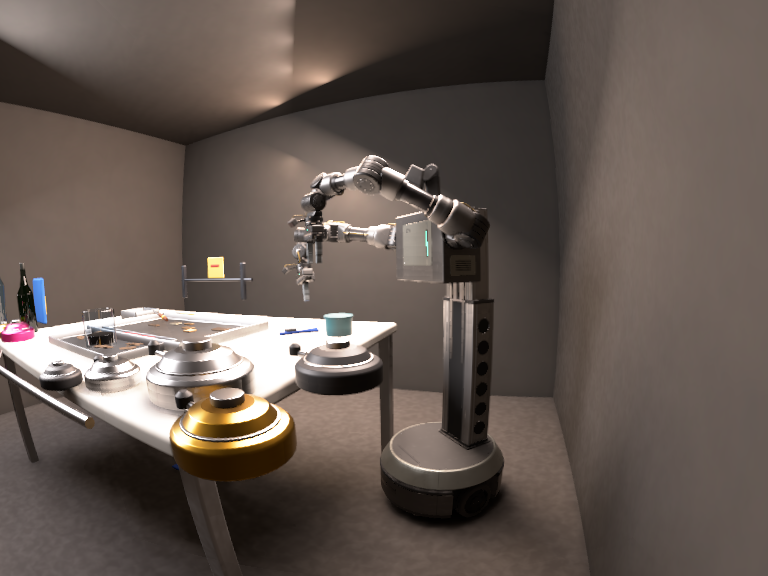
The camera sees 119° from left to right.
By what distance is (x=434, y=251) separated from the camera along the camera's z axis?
51.49 inches

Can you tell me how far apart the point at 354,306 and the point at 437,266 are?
184.8 cm

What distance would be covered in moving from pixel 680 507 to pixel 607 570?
502 millimetres

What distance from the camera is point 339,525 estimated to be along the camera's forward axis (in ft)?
4.24

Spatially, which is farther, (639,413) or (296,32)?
(296,32)

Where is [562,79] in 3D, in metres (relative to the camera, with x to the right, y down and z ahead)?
(1.024, -1.196, 1.710)

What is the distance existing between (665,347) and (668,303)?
10.3 cm

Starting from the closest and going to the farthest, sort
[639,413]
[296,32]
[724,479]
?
[724,479] < [639,413] < [296,32]

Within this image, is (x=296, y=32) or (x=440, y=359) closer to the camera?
(x=296, y=32)

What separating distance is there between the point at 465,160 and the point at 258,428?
2607 millimetres

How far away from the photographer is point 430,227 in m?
1.32

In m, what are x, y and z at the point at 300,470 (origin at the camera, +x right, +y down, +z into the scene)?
(-0.435, 0.950, 1.727)

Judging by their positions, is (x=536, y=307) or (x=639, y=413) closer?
(x=639, y=413)

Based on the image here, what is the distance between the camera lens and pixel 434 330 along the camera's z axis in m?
2.87

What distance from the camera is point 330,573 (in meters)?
1.01

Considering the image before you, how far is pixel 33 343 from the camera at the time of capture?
116.9cm

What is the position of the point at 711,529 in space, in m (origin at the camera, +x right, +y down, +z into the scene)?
(0.532, 0.392, 0.334)

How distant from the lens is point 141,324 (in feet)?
5.70

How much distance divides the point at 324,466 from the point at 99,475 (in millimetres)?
1267

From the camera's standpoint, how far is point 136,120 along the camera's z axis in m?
2.70

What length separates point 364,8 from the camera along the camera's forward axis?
1.65 m

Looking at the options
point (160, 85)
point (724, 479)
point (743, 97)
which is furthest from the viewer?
point (160, 85)

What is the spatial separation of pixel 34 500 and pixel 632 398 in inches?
99.03
